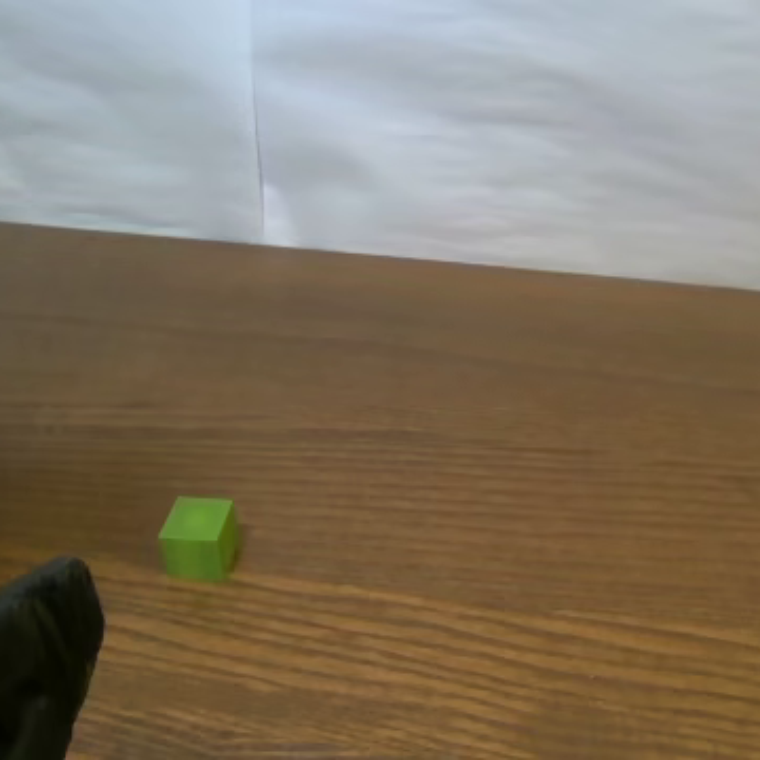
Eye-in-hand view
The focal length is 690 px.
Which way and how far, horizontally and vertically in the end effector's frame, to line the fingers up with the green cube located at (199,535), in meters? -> The in-plane displacement from the gripper axis to the green cube located at (199,535) amounts to 0.108 meters left and 0.130 meters down.
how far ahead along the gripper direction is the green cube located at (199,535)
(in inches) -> About 6.5 inches.
